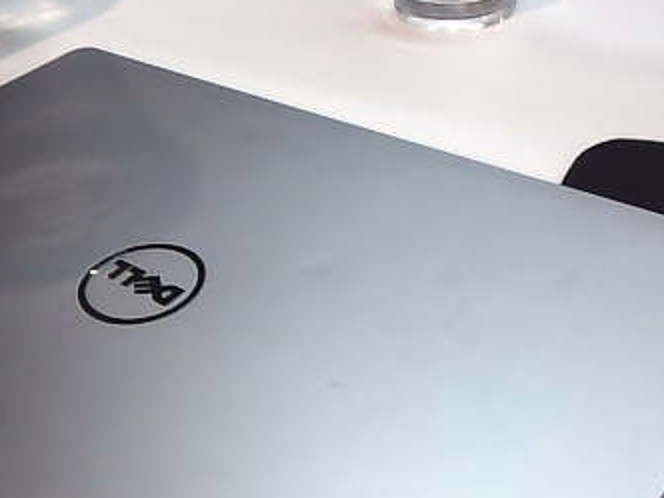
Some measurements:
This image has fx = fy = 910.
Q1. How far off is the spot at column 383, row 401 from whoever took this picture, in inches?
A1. 9 in

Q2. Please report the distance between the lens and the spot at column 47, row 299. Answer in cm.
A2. 28 cm

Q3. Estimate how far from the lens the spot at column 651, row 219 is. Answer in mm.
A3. 286 mm

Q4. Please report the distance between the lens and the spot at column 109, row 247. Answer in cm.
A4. 30 cm

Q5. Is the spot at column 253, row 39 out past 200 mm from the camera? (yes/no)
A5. Yes

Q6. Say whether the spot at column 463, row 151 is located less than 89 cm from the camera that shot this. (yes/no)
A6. Yes

